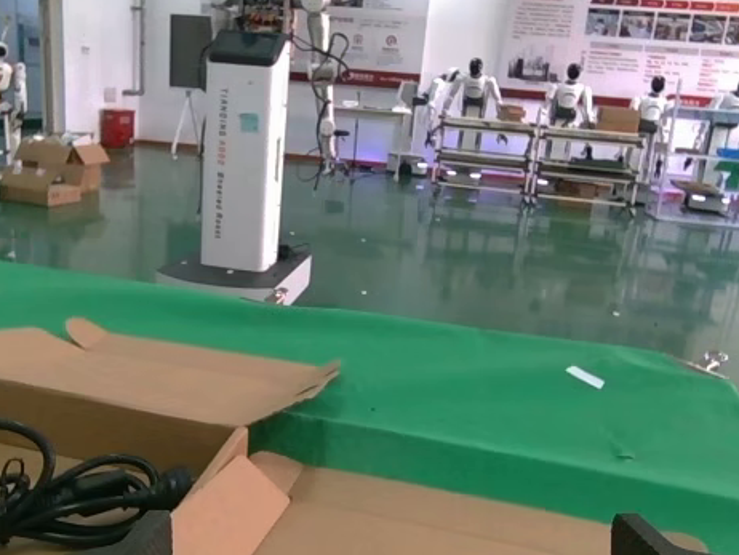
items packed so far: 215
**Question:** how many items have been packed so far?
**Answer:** 215 items

**Question:** Of the two, the point at (469, 543) and the surface at (437, 200), which is closest to the camera? Return JSON.
**Answer:** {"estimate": "point at (469, 543)"}

**Question:** Which is at less depth: the surface at (255, 175) or the surface at (349, 15)? Return JSON.
**Answer:** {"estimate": "surface at (255, 175)"}

**Question:** From the camera, how far is the surface at (567, 541)? (Unit: centimeters) Roughly is fine. Return JSON.
**Answer:** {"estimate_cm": 43}

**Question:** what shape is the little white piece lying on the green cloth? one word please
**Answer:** rectangular

**Question:** how far apart the point at (469, 543) and the surface at (349, 15)
(Unit: centimeters) Roughly is fine. Return JSON.
**Answer:** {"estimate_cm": 652}

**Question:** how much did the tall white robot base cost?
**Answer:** i can't tell its price from a photo.

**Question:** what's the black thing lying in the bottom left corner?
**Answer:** a coiled black cable

